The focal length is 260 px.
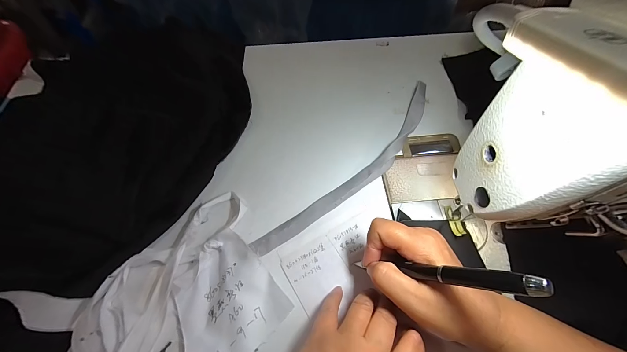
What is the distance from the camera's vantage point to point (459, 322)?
0.635 ft

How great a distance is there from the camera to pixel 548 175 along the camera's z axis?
0.149m

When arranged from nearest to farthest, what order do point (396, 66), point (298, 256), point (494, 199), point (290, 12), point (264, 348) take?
1. point (494, 199)
2. point (264, 348)
3. point (298, 256)
4. point (396, 66)
5. point (290, 12)

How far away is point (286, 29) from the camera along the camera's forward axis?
1.970ft

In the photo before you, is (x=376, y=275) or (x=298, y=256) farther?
(x=298, y=256)

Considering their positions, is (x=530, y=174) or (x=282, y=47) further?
(x=282, y=47)

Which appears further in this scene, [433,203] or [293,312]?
[433,203]

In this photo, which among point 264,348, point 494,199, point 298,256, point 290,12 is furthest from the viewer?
point 290,12

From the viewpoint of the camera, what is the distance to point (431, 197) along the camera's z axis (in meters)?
0.309

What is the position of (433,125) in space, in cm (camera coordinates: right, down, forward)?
(16.5, -6.9, 36.3)

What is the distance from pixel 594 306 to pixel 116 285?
0.477m

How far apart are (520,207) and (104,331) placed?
34.0cm

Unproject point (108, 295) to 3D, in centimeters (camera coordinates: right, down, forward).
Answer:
(-18.8, 10.9, 24.3)

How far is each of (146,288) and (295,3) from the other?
583 millimetres

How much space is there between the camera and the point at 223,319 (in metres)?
0.241

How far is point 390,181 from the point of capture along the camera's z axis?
31.8 centimetres

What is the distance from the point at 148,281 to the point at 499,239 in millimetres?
367

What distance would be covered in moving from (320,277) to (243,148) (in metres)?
0.182

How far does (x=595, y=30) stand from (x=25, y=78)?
611mm

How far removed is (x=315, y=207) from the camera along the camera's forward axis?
0.302m

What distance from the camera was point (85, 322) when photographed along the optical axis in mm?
225

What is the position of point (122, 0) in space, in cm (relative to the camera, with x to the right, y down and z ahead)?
(-37.6, -34.6, 52.0)

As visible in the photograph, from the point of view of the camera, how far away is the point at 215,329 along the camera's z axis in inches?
9.42
